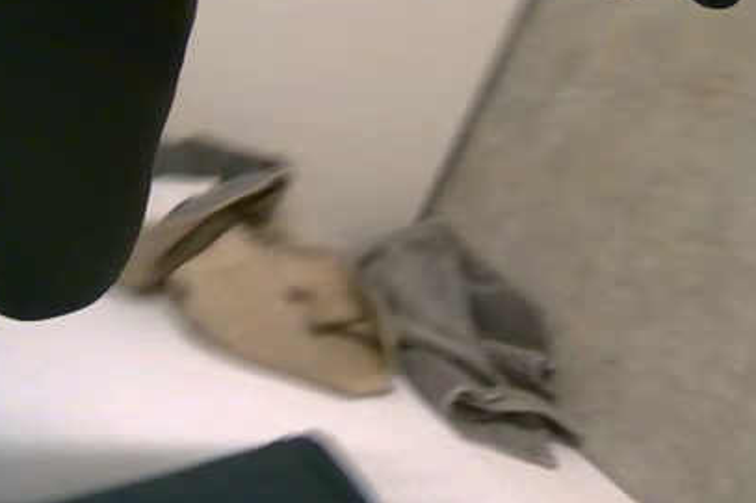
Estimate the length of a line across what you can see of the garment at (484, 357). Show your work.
Actual size ≈ 30.1 cm
Endpoints: (376, 249), (570, 442)
Size in pixels = sqrt((570 - 376)^2 + (442 - 249)^2) = 274 px
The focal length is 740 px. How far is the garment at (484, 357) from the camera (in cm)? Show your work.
Depth = focal length * actual size / size in pixels = 740 * 30.1 / 274 = 81.3 cm
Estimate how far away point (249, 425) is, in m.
0.498
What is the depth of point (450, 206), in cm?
98.4
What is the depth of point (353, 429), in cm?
56.3
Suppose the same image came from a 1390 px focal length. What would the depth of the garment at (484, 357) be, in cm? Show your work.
Depth = focal length * actual size / size in pixels = 1390 * 30.1 / 274 = 152.7 cm
